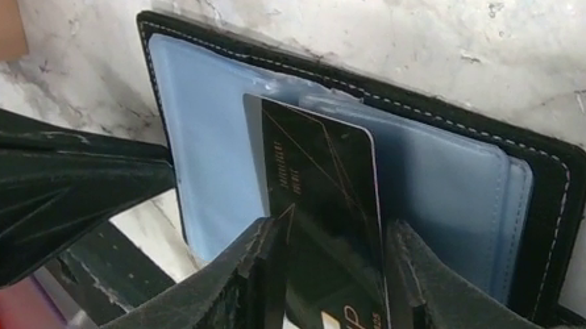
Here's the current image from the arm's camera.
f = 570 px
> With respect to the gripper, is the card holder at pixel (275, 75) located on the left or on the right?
left
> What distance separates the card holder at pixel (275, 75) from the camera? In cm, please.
16.3 cm
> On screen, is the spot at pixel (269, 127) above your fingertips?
yes
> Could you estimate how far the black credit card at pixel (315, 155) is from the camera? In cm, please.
15.5 cm
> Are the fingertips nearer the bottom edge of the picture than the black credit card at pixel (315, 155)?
yes
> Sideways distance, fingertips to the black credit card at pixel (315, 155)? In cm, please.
left 0.5 cm
